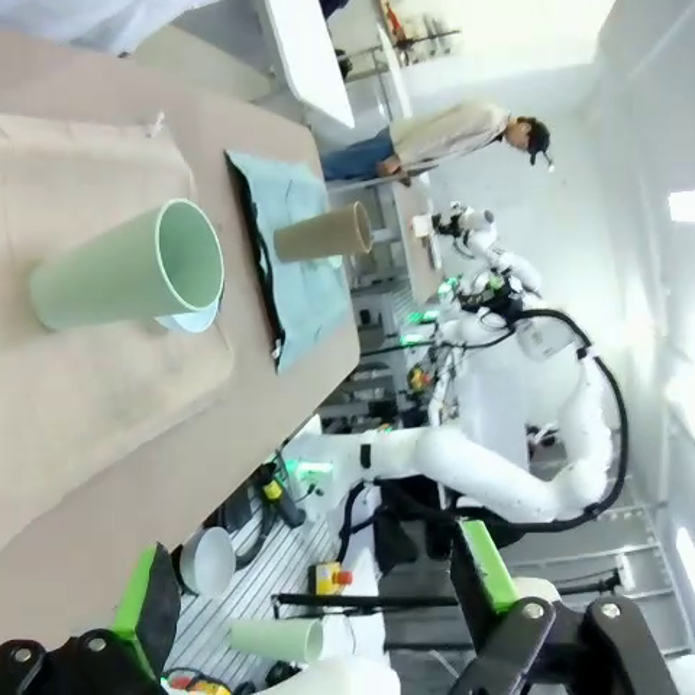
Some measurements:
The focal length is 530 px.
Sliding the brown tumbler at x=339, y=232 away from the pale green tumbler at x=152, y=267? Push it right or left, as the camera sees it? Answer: Right
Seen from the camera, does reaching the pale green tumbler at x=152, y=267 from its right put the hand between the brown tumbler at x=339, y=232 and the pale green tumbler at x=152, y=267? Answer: Yes
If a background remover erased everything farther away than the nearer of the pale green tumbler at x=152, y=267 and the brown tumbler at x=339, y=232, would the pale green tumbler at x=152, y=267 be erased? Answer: No
